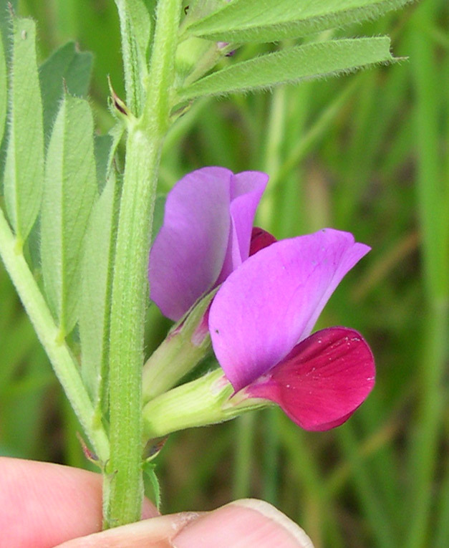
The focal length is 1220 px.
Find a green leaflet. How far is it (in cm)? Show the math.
Pixel: (66, 206)
Endpoints: (62, 335), (75, 99)
Apparent span = √((75 − 62)² + (335 − 99)²) = 236 px
Real span ≈ 2.3 cm
Distance from the camera = focal length × real span / apparent span = 1220 × 2.3 / 236 = 11.9 cm
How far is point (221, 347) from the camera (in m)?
0.11
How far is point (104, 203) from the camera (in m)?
0.12
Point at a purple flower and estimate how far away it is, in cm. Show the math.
Pixel: (286, 326)
Endpoints: (276, 243), (313, 429)
Apparent span = √((313 − 276)² + (429 − 243)²) = 190 px
Real span ≈ 1.8 cm
Distance from the camera = focal length × real span / apparent span = 1220 × 1.8 / 190 = 11.6 cm
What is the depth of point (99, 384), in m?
0.12
